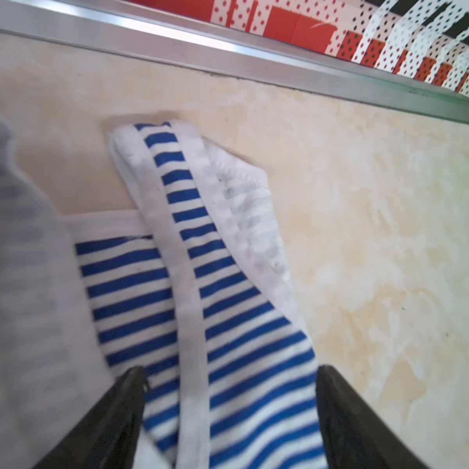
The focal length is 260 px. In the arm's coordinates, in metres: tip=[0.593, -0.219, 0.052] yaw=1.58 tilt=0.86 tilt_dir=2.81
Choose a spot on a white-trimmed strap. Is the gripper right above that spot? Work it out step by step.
White-trimmed strap: at (174, 194)
Spot straight below the gripper: (200, 370)
Offset right in the picture ≈ -0.018 m
Offset up in the picture ≈ 0.081 m
Picture right, in the arm's axes = (cos(yaw), sin(yaw)) = (cos(1.58), sin(1.58)) = (-0.009, 1.000)
Picture up, in the arm's axes = (-sin(yaw), cos(yaw)) = (-1.000, -0.009)
Move = offset right × picture right + offset up × picture up = -0.018 × (-0.009, 1.000) + 0.081 × (-1.000, -0.009) = (-0.081, -0.019) m
Goal = tip + move = (0.593, -0.219) + (-0.081, -0.019) = (0.512, -0.238) m
Distance to move = √((-0.081)² + (-0.019)²) = 0.083 m
Lined up (within 0.02 m)? 0.083 ≥ 0.02, so no
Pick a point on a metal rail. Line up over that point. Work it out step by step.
Metal rail: at (215, 44)
Spot straight below the gripper: (200, 370)
Offset right in the picture ≈ 0.006 m
Offset up in the picture ≈ 0.207 m
Picture right, in the arm's axes = (cos(yaw), sin(yaw)) = (cos(1.58), sin(1.58)) = (-0.009, 1.000)
Picture up, in the arm's axes = (-sin(yaw), cos(yaw)) = (-1.000, -0.009)
Move = offset right × picture right + offset up × picture up = 0.006 × (-0.009, 1.000) + 0.207 × (-1.000, -0.009) = (-0.207, 0.004) m
Goal = tip + move = (0.593, -0.219) + (-0.207, 0.004) = (0.386, -0.215) m
Distance to move = √((-0.207)² + 0.004²) = 0.207 m
Already lined up (within 0.02 m)? 0.207 ≥ 0.02, so no
